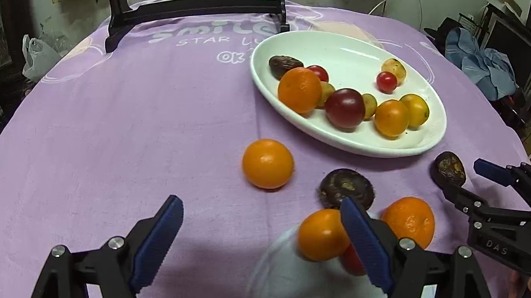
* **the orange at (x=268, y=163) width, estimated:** 0.038 m
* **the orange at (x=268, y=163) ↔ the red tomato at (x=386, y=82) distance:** 0.210 m
